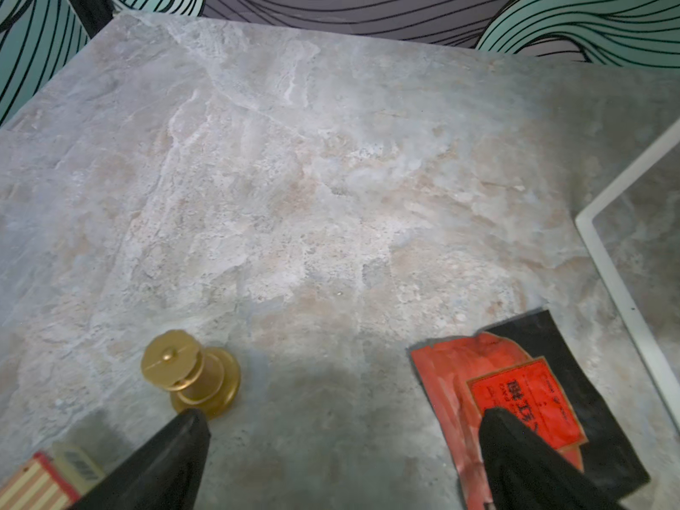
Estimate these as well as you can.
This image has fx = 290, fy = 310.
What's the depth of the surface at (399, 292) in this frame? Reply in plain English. Approximately 16.6 cm.
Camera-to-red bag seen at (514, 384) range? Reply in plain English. That's 13.8 cm.
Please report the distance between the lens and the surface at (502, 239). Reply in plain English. About 19.1 cm from the camera.
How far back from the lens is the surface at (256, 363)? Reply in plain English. 14.1 cm or so.
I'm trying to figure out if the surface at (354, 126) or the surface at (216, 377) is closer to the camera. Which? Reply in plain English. That would be the surface at (216, 377).
